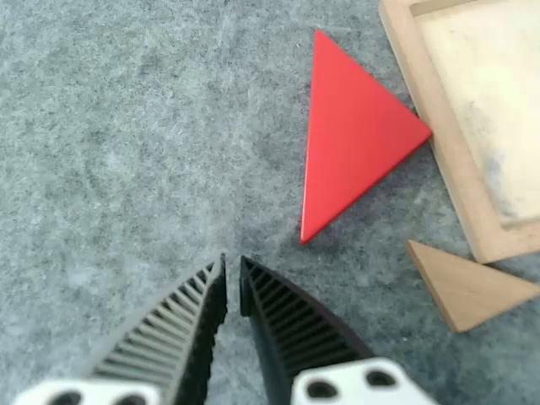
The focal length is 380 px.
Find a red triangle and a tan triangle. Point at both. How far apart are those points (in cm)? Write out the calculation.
Red triangle: pixel (350, 130), depth: about 15.1 cm
Tan triangle: pixel (466, 288), depth: about 13.3 cm
Gap across the image: about 6.9 cm
Depth gap = 15.1 - 13.3 = 1.8 cm
Total distance = sqrt(gap across the image^2 + depth gap^2) = sqrt(6.9^2 + 1.8^2) = 7.1 cm
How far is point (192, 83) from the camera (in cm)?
17.5
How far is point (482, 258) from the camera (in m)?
0.136
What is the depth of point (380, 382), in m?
0.077
